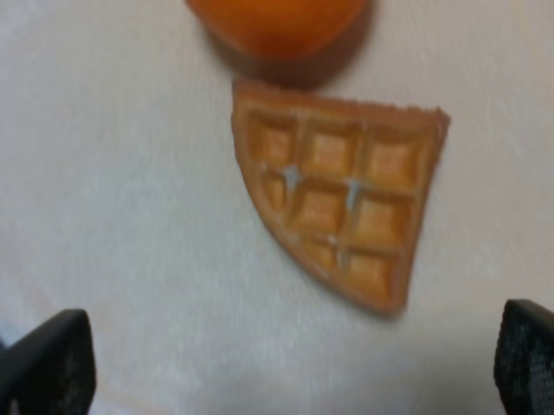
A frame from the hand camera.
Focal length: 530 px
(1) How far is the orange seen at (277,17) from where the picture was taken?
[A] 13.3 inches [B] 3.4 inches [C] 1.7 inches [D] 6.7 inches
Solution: D
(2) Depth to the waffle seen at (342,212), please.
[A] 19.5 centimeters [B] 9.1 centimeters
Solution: A
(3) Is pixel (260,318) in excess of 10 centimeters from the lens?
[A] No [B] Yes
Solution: B
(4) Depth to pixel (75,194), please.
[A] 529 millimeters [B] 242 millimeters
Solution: B
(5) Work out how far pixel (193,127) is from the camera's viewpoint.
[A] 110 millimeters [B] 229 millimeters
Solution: B
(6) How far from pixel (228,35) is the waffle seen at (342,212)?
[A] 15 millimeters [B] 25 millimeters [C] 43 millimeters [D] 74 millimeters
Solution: D
